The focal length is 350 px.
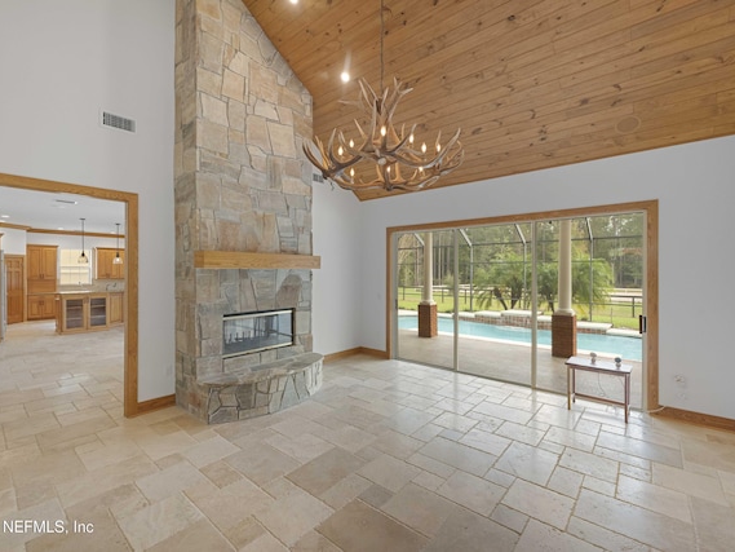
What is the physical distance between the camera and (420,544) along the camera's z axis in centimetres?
198

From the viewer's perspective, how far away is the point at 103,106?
3518mm

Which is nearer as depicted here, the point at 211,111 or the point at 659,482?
the point at 659,482

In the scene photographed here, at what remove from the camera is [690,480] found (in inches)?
103

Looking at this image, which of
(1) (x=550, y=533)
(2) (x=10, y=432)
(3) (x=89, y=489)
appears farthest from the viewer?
(2) (x=10, y=432)

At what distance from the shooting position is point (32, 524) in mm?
2105

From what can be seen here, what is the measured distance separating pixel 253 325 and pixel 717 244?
16.5ft

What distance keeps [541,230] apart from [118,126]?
202 inches

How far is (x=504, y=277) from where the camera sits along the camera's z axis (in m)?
5.14

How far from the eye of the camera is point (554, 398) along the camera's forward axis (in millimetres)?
4287

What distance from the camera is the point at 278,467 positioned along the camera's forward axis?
109 inches

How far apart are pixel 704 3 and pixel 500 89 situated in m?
1.52

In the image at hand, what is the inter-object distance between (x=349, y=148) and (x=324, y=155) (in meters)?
0.25

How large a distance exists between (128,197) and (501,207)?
180 inches

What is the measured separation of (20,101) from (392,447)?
4498 mm

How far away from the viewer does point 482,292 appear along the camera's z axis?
5.36 m

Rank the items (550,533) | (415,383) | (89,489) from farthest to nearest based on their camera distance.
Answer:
(415,383) → (89,489) → (550,533)

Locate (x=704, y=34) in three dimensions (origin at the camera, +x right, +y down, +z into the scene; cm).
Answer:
(263, -189, 275)

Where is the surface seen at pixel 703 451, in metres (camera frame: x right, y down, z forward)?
(2.89, 1.52, 3.03)

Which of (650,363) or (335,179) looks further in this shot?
(650,363)

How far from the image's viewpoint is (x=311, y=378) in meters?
4.31

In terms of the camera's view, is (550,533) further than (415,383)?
No

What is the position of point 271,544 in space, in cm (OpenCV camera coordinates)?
(-55, 153, 197)
